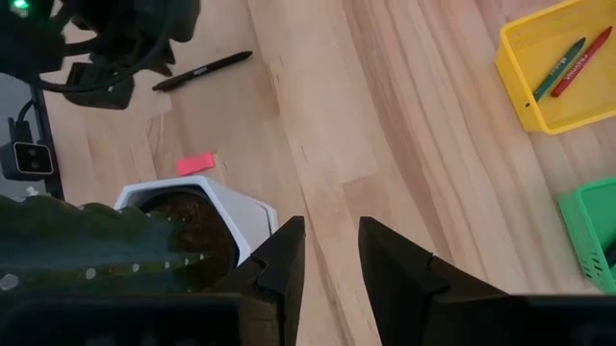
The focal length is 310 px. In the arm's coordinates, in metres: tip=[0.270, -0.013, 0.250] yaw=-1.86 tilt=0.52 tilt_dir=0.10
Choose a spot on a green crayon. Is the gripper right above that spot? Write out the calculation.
Green crayon: at (578, 46)
Spot straight below the gripper: (361, 216)
Gap right in the picture ≈ 0.229 m
Gap up in the picture ≈ 0.180 m
Picture right, in the arm's axes = (cos(yaw), sin(yaw)) = (cos(-1.86), sin(-1.86)) = (-0.285, -0.958)
Picture up, in the arm's axes = (-sin(yaw), cos(yaw)) = (0.958, -0.285)
Move = gap right · picture right + gap up · picture up = 0.229 · (-0.285, -0.958) + 0.180 · (0.958, -0.285) = (0.107, -0.271) m
New position = tip + move = (0.270, -0.013) + (0.107, -0.271) = (0.377, -0.284) m
Length of the move = √(0.107² + (-0.271)²) = 0.291 m
Lined up (within 0.02 m)? 0.291 ≥ 0.02, so no
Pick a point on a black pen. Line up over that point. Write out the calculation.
Black pen: at (174, 82)
Spot straight below the gripper: (361, 216)
Gap right in the picture ≈ -0.243 m
Gap up in the picture ≈ 0.176 m
Picture right, in the arm's axes = (cos(yaw), sin(yaw)) = (cos(-1.86), sin(-1.86)) = (-0.285, -0.958)
Picture up, in the arm's axes = (-sin(yaw), cos(yaw)) = (0.958, -0.285)
Move = gap right · picture right + gap up · picture up = -0.243 · (-0.285, -0.958) + 0.176 · (0.958, -0.285) = (0.238, 0.183) m
New position = tip + move = (0.270, -0.013) + (0.238, 0.183) = (0.508, 0.170) m
Length of the move = √(0.238² + 0.183²) = 0.300 m
Already lined up (within 0.02 m)? 0.300 ≥ 0.02, so no
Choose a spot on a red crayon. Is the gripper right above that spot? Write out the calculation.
Red crayon: at (602, 37)
Spot straight below the gripper: (361, 216)
Gap right in the picture ≈ 0.250 m
Gap up in the picture ≈ 0.187 m
Picture right, in the arm's axes = (cos(yaw), sin(yaw)) = (cos(-1.86), sin(-1.86)) = (-0.285, -0.958)
Picture up, in the arm's axes = (-sin(yaw), cos(yaw)) = (0.958, -0.285)
Move = gap right · picture right + gap up · picture up = 0.250 · (-0.285, -0.958) + 0.187 · (0.958, -0.285) = (0.108, -0.293) m
New position = tip + move = (0.270, -0.013) + (0.108, -0.293) = (0.378, -0.306) m
Length of the move = √(0.108² + (-0.293)²) = 0.312 m
Lined up (within 0.02 m)? 0.312 ≥ 0.02, so no
